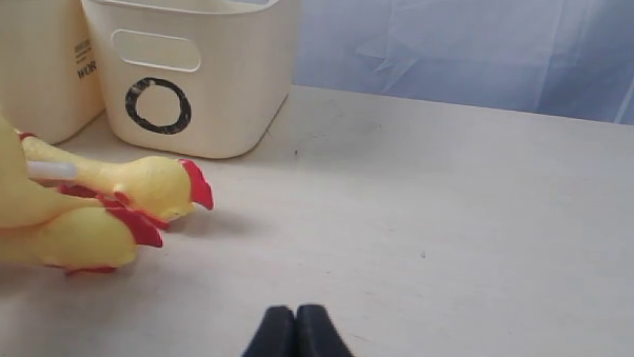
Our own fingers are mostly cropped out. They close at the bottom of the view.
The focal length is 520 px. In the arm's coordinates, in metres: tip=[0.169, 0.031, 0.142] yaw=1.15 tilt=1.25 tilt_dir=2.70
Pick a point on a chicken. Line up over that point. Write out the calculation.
Chicken: pixel (157, 186)
Spot straight below the gripper: below the picture
Error right in the picture: about -0.094 m
Error up in the picture: about 0.244 m
Picture right, in the arm's axes = (cos(yaw), sin(yaw)) = (cos(1.15), sin(1.15)) = (0.408, 0.913)
Picture up, in the arm's axes = (-sin(yaw), cos(yaw)) = (-0.913, 0.408)
Move = error right * picture right + error up * picture up = -0.094 * (0.408, 0.913) + 0.244 * (-0.913, 0.408) = (-0.261, 0.014) m
Goal = tip + move = (0.169, 0.031) + (-0.261, 0.014) = (-0.092, 0.045) m
Distance to move = sqrt((-0.261)^2 + 0.014^2) = 0.261 m
Lined up already (within 0.02 m)? 0.261 >= 0.02, so no
